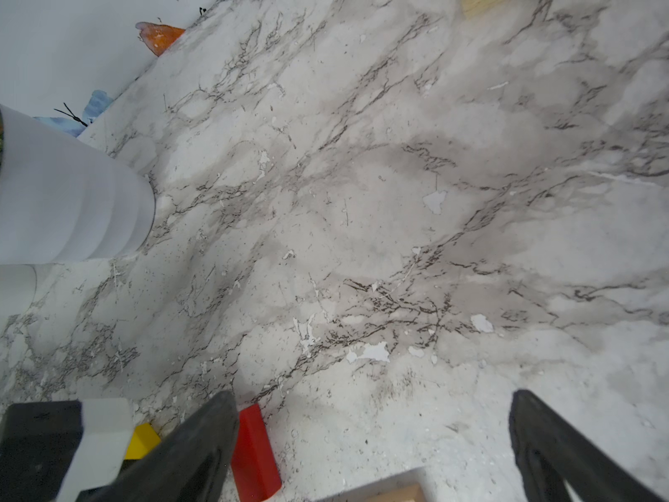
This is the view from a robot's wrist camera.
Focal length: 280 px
Looking down from my wrist, is the red block off to my left? Reply YES or NO.
Answer:
YES
Where along the depth axis is the red block, counting from the camera?
Answer:
8.1 inches
